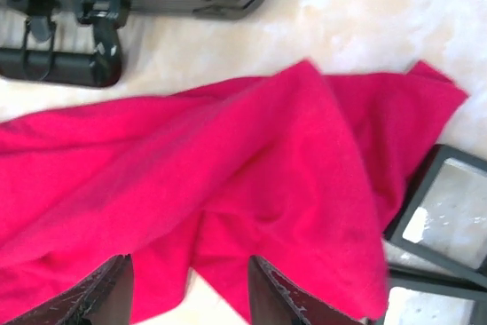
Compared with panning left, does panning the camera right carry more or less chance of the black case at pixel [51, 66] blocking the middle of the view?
less
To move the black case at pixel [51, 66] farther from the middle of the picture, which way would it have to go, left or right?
left
